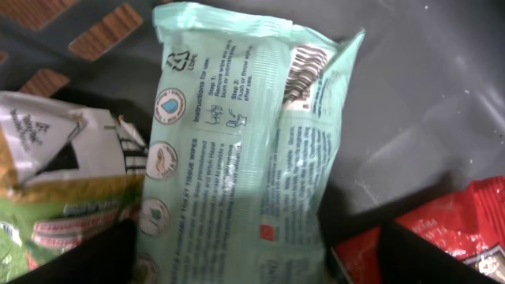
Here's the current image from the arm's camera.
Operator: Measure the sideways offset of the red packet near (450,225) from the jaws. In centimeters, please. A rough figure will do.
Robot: 7 cm to the right
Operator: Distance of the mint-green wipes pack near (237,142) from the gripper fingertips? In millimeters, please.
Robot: 38 mm
